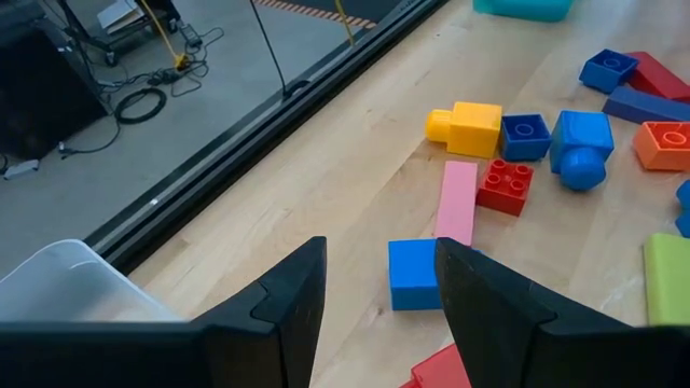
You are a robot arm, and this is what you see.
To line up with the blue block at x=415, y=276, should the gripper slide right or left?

Right

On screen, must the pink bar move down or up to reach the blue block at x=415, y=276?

Down

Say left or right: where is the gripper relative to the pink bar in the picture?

Left

